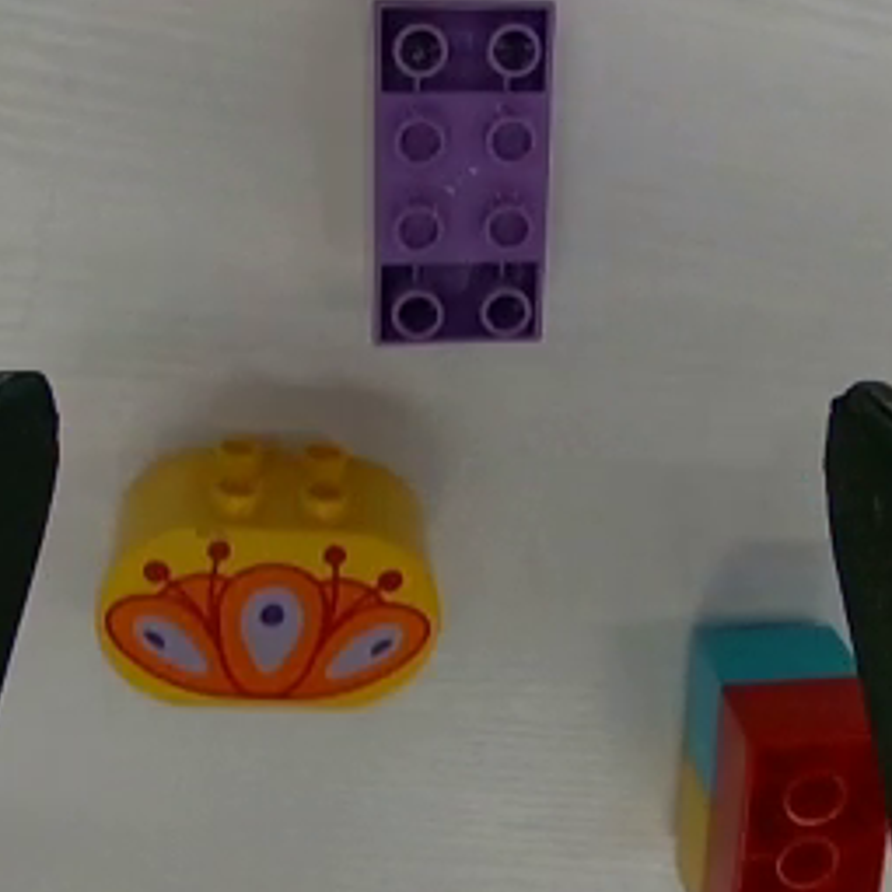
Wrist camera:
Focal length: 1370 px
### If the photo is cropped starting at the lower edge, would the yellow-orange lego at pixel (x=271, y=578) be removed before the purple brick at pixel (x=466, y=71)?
yes

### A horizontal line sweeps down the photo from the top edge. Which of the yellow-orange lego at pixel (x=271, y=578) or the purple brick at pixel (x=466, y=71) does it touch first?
the purple brick

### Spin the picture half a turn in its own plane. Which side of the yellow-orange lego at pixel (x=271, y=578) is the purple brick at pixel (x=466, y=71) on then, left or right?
left

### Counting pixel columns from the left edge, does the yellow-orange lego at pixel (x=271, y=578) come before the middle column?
yes

